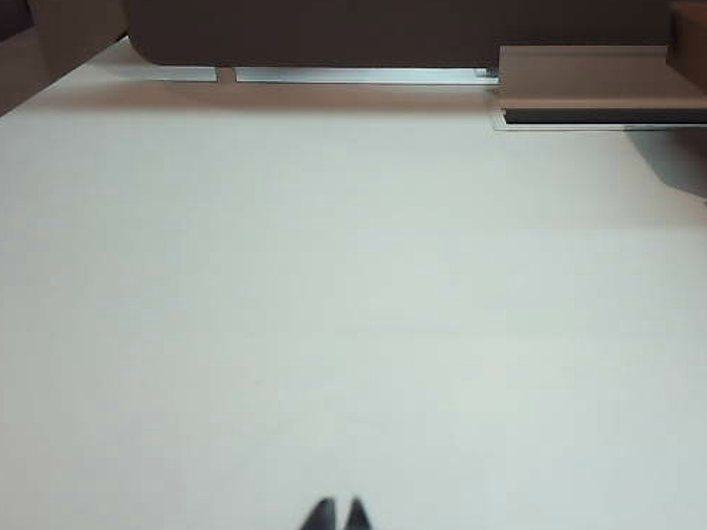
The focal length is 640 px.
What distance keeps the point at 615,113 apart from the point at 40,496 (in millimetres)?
610

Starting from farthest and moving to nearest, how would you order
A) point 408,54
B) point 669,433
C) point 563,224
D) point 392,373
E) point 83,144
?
point 408,54 → point 83,144 → point 563,224 → point 392,373 → point 669,433

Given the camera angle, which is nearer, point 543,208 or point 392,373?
point 392,373

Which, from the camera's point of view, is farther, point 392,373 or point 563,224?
point 563,224

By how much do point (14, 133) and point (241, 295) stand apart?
39.7 centimetres

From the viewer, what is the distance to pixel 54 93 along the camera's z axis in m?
0.77

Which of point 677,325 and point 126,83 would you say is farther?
point 126,83

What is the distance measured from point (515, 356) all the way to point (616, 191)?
23.4 centimetres

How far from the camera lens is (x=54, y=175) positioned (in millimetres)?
570

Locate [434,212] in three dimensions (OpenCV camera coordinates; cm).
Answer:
(6.1, -4.0, 48.7)

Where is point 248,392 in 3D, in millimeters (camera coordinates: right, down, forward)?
(-52, 64, 330)

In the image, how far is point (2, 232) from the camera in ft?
1.60

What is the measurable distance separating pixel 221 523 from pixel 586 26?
643 millimetres

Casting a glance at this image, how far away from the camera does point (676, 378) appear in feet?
1.05

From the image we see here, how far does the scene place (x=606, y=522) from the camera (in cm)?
25.4

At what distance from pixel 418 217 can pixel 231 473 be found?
9.95 inches

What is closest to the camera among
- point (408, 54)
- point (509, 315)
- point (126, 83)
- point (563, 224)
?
point (509, 315)

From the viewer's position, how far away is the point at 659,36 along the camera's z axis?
27.33 inches

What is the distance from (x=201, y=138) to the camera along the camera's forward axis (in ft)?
2.08

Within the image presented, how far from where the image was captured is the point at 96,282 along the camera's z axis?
1.392 ft

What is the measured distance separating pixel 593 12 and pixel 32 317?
2.014ft

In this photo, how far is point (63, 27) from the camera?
269.7 centimetres

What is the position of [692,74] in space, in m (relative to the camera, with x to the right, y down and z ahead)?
(0.291, -0.164, 0.540)
